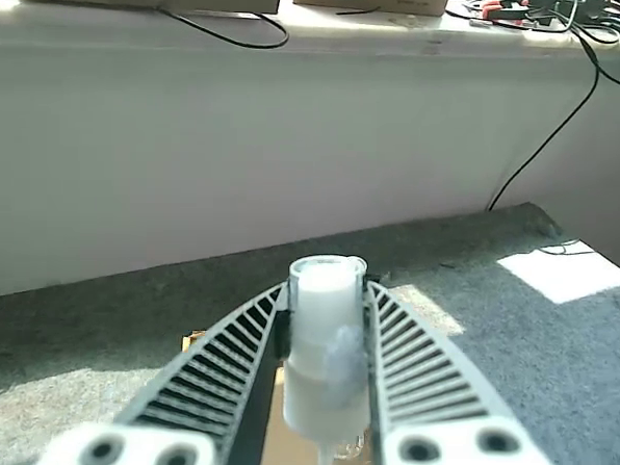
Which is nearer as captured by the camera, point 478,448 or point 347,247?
point 478,448

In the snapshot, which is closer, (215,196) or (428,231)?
(215,196)

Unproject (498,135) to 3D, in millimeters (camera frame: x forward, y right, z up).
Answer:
(631, 254, 130)

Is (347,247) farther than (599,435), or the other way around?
(347,247)

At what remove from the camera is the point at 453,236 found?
642 millimetres

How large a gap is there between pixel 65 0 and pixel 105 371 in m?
0.287

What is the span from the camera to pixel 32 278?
1.500ft

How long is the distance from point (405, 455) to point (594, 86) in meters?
0.718

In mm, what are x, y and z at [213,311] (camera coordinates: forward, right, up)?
(471, -96, -79)

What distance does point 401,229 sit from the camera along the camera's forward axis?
0.640m

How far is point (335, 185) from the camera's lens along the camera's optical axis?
559 millimetres

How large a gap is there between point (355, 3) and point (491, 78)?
0.204 meters

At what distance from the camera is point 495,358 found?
0.468 m

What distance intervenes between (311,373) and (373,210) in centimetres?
49.7

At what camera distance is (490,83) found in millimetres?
565

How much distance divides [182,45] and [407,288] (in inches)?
13.61

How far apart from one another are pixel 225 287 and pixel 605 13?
0.563 m

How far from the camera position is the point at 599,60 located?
1.886ft

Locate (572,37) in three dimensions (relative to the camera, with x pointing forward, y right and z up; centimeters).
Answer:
(52.1, 29.3, 21.7)

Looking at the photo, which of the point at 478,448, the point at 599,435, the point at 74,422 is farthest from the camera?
the point at 599,435

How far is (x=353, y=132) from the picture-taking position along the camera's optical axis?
52.3cm

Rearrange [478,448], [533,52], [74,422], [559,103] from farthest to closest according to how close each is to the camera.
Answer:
[559,103] > [533,52] > [74,422] > [478,448]

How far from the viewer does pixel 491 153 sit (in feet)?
2.125
